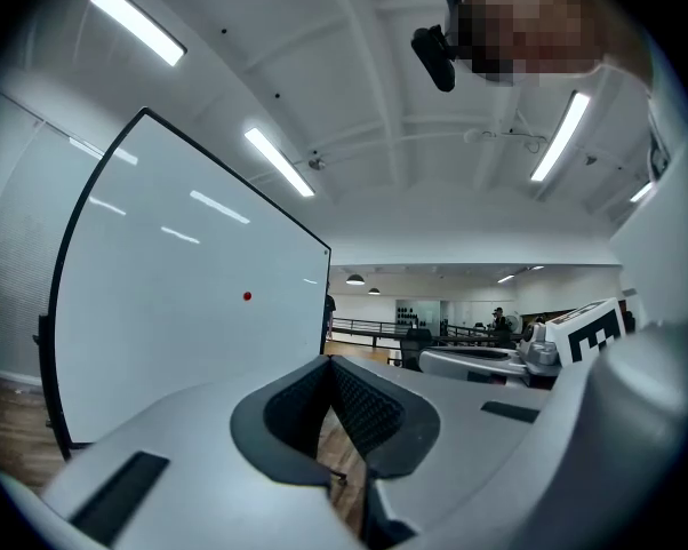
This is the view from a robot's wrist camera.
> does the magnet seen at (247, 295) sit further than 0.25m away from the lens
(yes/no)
yes
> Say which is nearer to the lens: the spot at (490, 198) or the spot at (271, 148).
The spot at (271, 148) is closer.
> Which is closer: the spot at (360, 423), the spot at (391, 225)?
The spot at (360, 423) is closer to the camera.
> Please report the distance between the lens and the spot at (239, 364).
The camera is 0.49m from the spot at (239, 364).
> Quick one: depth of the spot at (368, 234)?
3.50m from the camera.
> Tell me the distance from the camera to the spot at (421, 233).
I'd estimate 3.09m.
